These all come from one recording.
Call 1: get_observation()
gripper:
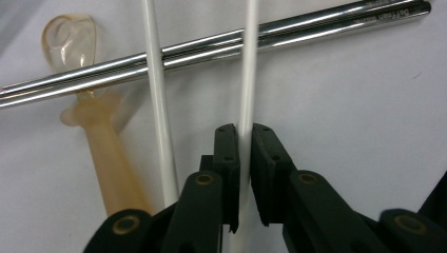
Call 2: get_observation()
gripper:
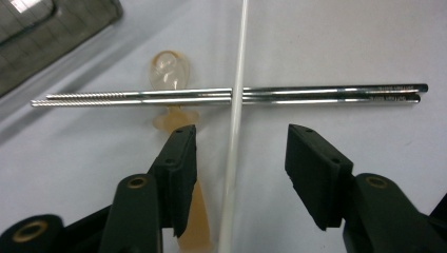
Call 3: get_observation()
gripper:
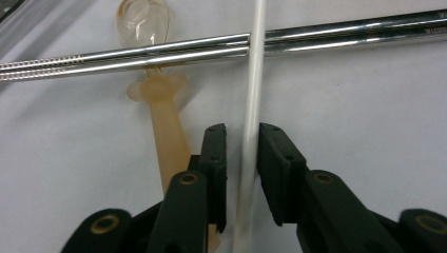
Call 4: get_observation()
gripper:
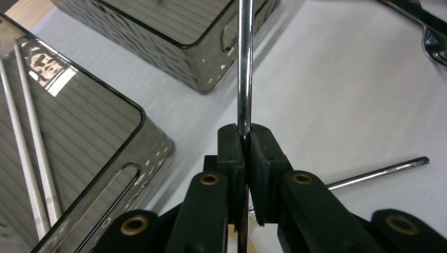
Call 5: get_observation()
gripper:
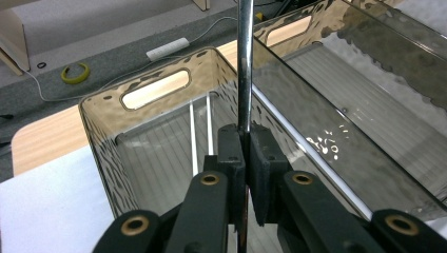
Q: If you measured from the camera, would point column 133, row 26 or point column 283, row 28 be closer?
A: point column 283, row 28
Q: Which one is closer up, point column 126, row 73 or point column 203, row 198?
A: point column 203, row 198
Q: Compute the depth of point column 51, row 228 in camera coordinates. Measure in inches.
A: approx. 9.0 inches
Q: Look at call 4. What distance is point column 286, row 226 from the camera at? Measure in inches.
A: approx. 2.7 inches
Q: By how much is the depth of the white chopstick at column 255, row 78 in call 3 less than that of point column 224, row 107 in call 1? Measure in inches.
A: 0.9 inches
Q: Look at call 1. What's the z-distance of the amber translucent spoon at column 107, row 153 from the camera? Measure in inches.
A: approx. 4.0 inches
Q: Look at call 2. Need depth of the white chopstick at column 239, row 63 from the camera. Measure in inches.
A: approx. 6.3 inches
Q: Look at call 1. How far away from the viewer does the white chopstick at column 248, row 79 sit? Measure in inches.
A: approx. 4.0 inches
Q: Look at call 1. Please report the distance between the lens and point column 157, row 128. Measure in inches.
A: approx. 4.4 inches
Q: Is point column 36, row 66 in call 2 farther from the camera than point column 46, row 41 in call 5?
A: no
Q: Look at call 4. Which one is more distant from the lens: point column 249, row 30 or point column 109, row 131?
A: point column 109, row 131
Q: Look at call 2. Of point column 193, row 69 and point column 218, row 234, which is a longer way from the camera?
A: point column 193, row 69
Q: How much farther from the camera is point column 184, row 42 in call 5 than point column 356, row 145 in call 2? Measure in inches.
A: 50.5 inches
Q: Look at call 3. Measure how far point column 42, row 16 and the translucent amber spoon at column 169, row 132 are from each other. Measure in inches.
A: approx. 3.8 inches
